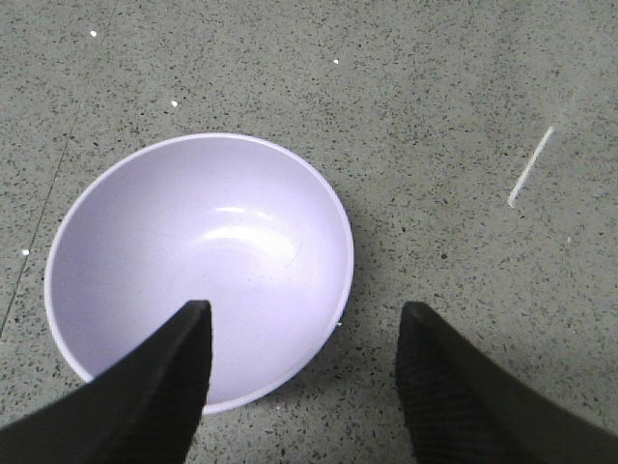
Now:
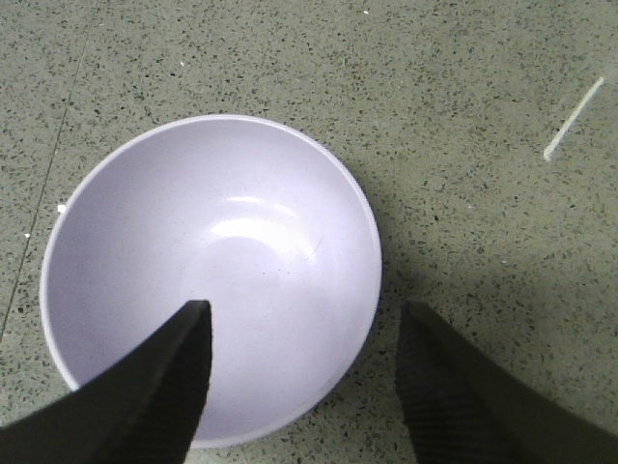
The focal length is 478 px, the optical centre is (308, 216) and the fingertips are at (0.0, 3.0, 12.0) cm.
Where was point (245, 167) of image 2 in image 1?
[233, 182]
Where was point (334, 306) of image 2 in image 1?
[312, 307]
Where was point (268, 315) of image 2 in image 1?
[253, 316]
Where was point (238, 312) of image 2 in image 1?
[225, 314]
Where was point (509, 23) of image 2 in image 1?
[459, 69]
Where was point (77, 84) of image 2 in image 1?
[78, 121]
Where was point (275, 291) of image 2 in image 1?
[259, 294]
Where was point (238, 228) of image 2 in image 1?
[227, 237]
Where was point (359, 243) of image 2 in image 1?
[336, 249]
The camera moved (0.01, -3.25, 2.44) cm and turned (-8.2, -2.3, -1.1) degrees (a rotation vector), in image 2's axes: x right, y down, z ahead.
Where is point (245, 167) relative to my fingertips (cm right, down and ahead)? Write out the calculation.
Match in image 1: (233, 182)
Lens distortion: small
Corrected for the turn = (233, 182) rotated by (8.2, 2.3, 1.1) degrees = (253, 111)
Disparity in y = 111 − 167 = -56 px
Pixels from centre = 111 − 216 = -105 px
Depth = (focal length × move down − pixels from centre × move ahead) ÷ disparity = (478 × (-3.25) − (-105) × 2.44) ÷ (-56) = (-1553.5 − (-256.2)) ÷ (-56) = -1297.3 ÷ (-56) = 23.2 cm
Right of the camera = (x − centre x) × depth ÷ focal length = (245 − 308) × 23.2 ÷ 478 = -3.1 cm
Down from the camera = (y − centre y) × depth ÷ focal length = (167 − 216) × 23.2 ÷ 478 = -2.4 cm
Offset = (right, down, depth) − fingertips = (-3.1, -2.4, 23.2) − (0.0, 3.0, 12.0) = (-3.1, -5.4, 11.2) cm
Is that point where the fingertips would close? no
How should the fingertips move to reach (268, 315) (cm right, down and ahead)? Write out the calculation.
Match in image 1: (253, 316)
Lens distortion: small
Corrected for the turn = (253, 316) rotated by (8.2, 2.3, 1.1) degrees = (272, 245)
Disparity in y = 245 − 315 = -70 px
Pixels from centre = 245 − 216 = 29 px
Depth = (focal length × move down − pixels from centre × move ahead) ÷ disparity = (478 × (-3.25) − 29 × 2.44) ÷ (-70) = (-1553.5 − 70.76) ÷ (-70) = -1624.26 ÷ (-70) = 23.2 cm
Right of the camera = (x − centre x) × depth ÷ focal length = (268 − 308) × 23.2 ÷ 478 = -1.9 cm
Down from the camera = (y − centre y) × depth ÷ focal length = (315 − 216) × 23.2 ÷ 478 = 4.8 cm
Offset = (right, down, depth) − fingertips = (-1.9, 4.8, 23.2) − (0.0, 3.0, 12.0) = (-1.9, 1.8, 11.2) cm
Is that point where the fingertips would close? no
